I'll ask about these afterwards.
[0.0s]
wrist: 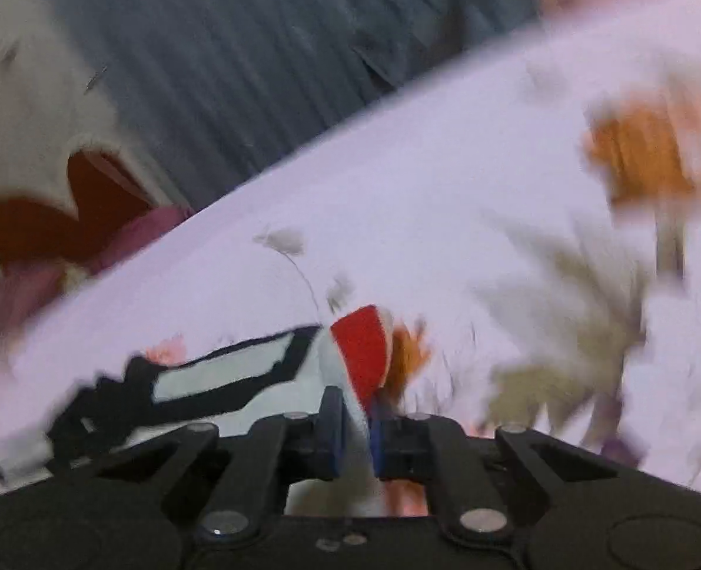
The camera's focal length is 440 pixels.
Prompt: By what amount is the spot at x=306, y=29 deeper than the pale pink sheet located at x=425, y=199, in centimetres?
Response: The gap is 89.3 centimeters.

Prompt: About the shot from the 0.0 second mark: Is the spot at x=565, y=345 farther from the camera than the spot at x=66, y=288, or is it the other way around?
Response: I think the spot at x=66, y=288.

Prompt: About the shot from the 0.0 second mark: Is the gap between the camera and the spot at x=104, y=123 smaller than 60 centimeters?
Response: no

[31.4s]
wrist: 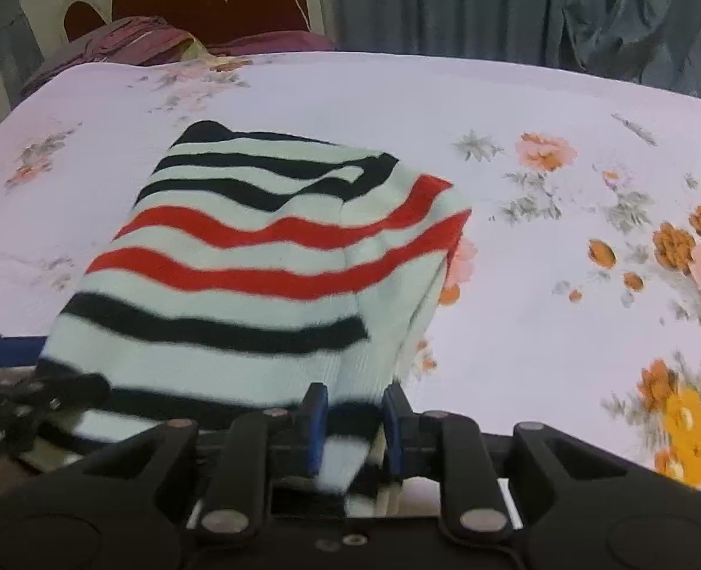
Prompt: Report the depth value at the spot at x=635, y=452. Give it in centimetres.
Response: It's about 16.9 centimeters away.

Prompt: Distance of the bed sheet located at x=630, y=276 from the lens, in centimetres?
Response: 24.2 centimeters or so.

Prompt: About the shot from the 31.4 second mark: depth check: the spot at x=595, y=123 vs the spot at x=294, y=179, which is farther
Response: I'd go with the spot at x=595, y=123.

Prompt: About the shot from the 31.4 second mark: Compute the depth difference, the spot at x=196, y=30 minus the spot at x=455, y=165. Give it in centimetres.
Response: The spot at x=196, y=30 sits 116.8 centimeters further back.

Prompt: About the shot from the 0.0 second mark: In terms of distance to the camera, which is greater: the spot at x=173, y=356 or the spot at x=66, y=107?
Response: The spot at x=66, y=107 is deeper.

